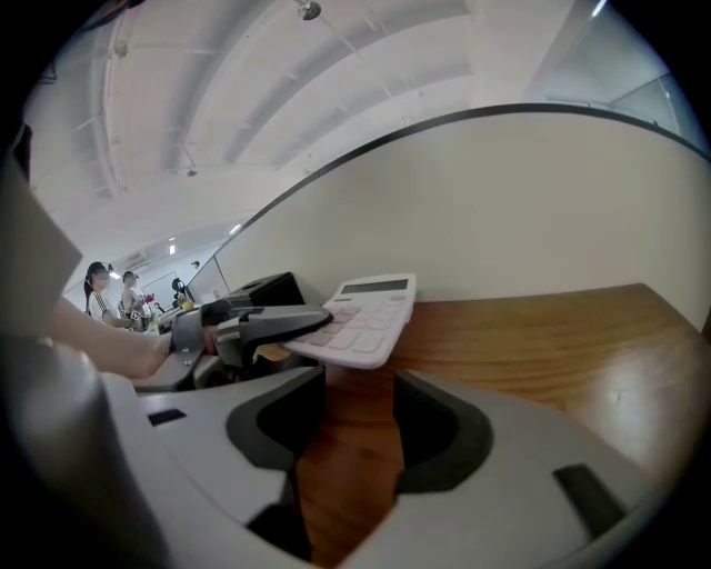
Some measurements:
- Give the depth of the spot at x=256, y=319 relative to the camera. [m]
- 0.121 meters.
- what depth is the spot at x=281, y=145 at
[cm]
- 310.6 centimeters.
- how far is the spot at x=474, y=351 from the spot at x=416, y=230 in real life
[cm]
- 17.4 centimeters.
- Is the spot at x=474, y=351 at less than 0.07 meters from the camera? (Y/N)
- N.
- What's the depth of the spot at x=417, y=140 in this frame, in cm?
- 17.6 centimeters.
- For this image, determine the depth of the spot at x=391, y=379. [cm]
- 15.6 centimeters.
